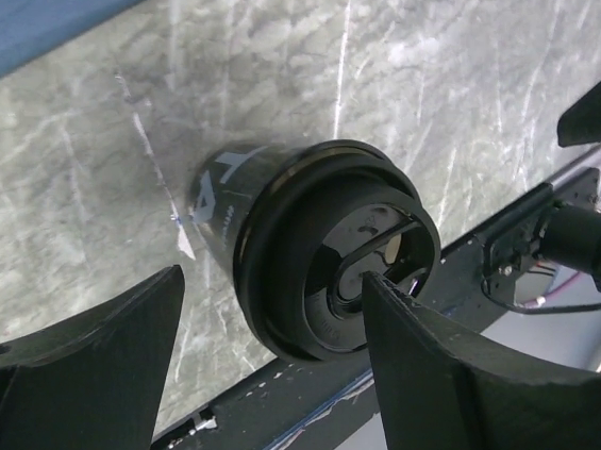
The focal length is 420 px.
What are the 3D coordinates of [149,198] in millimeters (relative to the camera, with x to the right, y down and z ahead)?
(-80, -14, 218)

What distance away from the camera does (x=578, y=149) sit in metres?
0.462

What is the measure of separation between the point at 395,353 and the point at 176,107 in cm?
16.8

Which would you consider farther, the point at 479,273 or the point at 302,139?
the point at 479,273

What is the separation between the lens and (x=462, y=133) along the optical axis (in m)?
0.344

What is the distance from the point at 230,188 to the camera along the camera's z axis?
0.172 meters

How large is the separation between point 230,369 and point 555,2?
0.403 m

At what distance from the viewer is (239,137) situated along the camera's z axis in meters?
0.237

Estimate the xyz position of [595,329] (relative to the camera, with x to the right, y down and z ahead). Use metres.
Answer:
(0.456, 0.161, 0.649)

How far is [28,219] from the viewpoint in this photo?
189 millimetres

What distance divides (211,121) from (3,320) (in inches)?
5.64

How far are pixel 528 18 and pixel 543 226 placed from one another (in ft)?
0.663

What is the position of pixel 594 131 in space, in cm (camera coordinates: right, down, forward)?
(11.2, -3.6, 16.1)

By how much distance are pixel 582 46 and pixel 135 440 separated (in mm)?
490

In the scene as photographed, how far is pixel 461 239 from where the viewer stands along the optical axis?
15.63 inches

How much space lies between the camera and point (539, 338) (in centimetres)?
54.8

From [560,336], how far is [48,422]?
66.6cm

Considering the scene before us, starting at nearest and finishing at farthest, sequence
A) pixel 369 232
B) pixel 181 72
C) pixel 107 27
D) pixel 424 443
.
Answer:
pixel 424 443
pixel 369 232
pixel 107 27
pixel 181 72

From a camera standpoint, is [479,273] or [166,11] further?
[479,273]

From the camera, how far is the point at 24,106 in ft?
0.578

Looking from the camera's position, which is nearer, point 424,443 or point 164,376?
point 424,443

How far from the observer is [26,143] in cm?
18.0

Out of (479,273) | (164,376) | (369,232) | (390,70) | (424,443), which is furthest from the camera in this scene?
(479,273)
